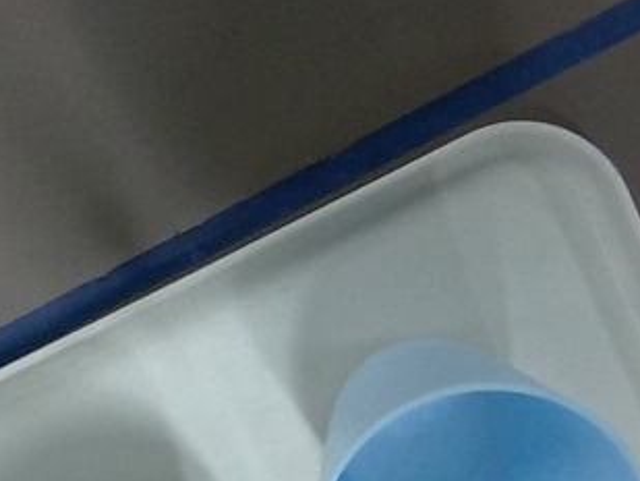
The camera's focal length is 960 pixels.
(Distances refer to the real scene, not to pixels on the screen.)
- Euclidean distance pixel column 549, row 239 to pixel column 423, row 270: 4 cm
- range to pixel column 549, row 239: 28 cm
- sensor-to-pixel column 19, row 189 distance: 27 cm
- viewer distance to pixel column 185, row 125: 28 cm
- pixel column 483, row 86 distance from viewpoint: 28 cm
- pixel column 177, row 30 range from camera: 27 cm
